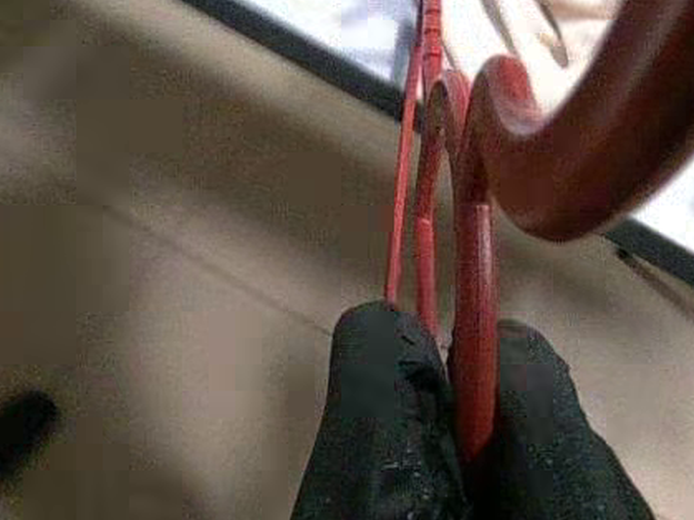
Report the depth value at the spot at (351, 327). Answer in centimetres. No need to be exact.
approximately 8 centimetres
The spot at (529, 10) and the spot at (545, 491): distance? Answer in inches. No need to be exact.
approximately 8 inches
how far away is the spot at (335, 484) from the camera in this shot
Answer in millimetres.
approximately 60 millimetres
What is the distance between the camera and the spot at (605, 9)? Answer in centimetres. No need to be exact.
approximately 23 centimetres
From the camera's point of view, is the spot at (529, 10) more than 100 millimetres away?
yes
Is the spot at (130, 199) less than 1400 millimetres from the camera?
yes
